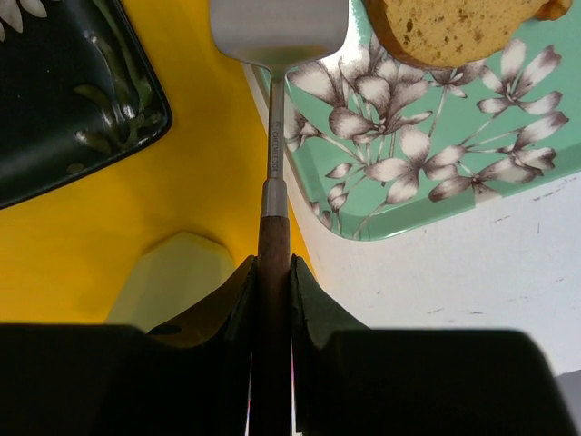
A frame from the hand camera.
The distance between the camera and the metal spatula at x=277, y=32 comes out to 14.4 cm.
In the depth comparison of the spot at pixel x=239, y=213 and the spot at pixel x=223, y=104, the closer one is the spot at pixel x=223, y=104.
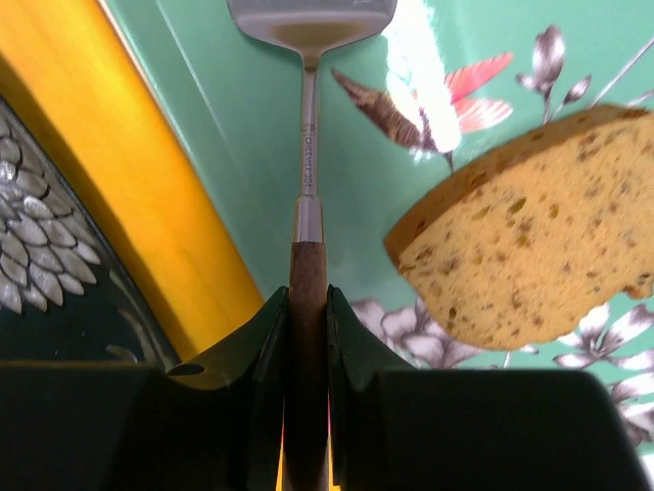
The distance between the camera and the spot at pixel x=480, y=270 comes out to 16.3 cm.
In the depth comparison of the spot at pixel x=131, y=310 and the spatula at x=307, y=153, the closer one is the spatula at x=307, y=153.
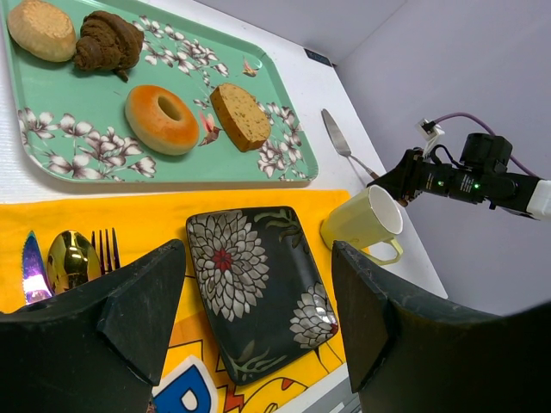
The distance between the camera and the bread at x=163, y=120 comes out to 40.0 cm.
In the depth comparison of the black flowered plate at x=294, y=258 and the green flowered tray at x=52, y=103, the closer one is the green flowered tray.
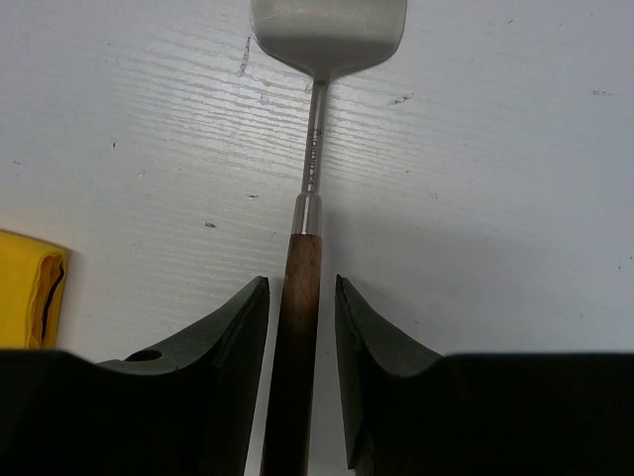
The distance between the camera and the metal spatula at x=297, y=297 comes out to 13.8 cm.
